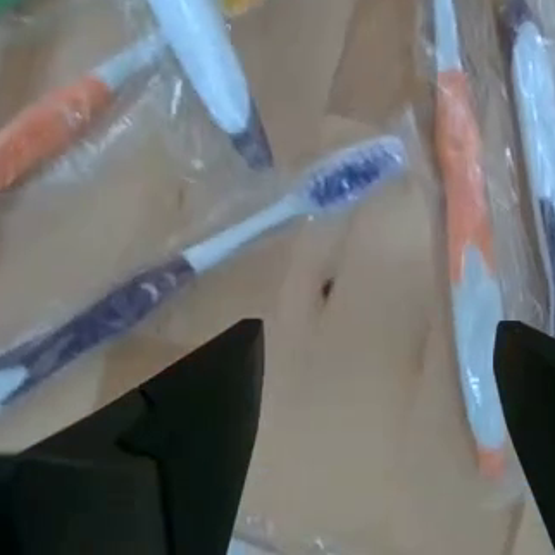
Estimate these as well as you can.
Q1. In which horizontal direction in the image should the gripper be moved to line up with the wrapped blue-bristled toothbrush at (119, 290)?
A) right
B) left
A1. B) left

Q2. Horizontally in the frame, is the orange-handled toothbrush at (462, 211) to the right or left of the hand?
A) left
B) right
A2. B) right

